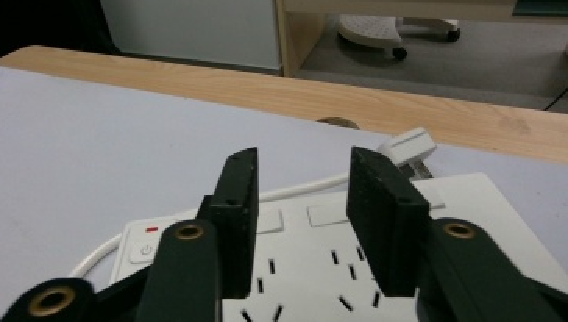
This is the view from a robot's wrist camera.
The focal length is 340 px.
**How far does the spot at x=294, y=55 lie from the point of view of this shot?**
152.9 cm

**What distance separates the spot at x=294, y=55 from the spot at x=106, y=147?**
133.9 cm

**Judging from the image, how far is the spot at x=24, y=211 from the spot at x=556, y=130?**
42.6 cm

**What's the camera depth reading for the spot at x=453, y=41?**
170.9 cm

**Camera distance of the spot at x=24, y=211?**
24.0 cm

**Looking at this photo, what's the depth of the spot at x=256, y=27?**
137.8 cm

